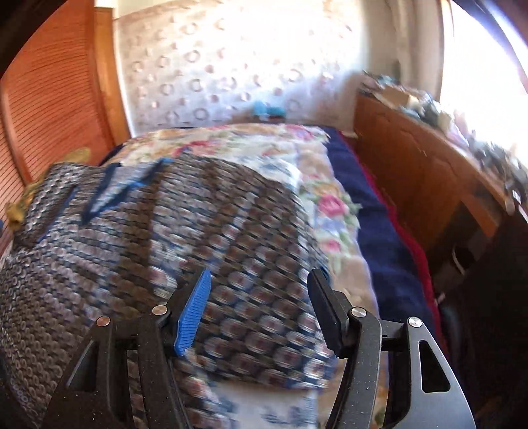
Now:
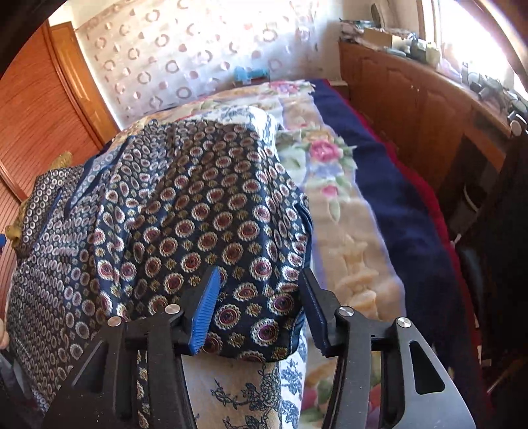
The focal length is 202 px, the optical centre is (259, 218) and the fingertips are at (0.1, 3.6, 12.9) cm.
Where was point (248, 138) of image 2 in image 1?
[289, 200]
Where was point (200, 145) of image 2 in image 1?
[243, 195]
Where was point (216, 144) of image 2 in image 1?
[260, 198]
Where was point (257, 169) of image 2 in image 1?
[300, 234]
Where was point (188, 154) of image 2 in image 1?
[234, 202]
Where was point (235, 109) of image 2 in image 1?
[273, 163]
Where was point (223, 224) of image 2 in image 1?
[278, 284]
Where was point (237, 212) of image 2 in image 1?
[287, 273]
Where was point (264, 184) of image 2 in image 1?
[305, 249]
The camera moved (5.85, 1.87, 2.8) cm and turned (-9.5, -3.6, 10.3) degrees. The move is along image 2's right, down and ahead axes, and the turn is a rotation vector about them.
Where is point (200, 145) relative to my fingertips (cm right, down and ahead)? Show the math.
Match in image 1: (243, 195)
Lens distortion: too large to triangulate
Estimated depth ≈ 21.7 cm
Right of the camera ≈ -6.9 cm
Down from the camera ≈ -8.5 cm
From the fingertips = (right, down, depth) − fingertips = (-6.9, -8.5, 21.7) − (0.1, 3.6, 12.9) = (-7.0, -12.1, 8.8) cm
Between the fingers? no
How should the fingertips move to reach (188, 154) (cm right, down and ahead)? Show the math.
Match in image 1: (234, 202)
Lens distortion: too large to triangulate
Estimated depth ≈ 20.9 cm
Right of the camera ≈ -8.0 cm
Down from the camera ≈ -7.1 cm
From the fingertips = (right, down, depth) − fingertips = (-8.0, -7.1, 20.9) − (0.1, 3.6, 12.9) = (-8.1, -10.7, 8.0) cm
Between the fingers? no
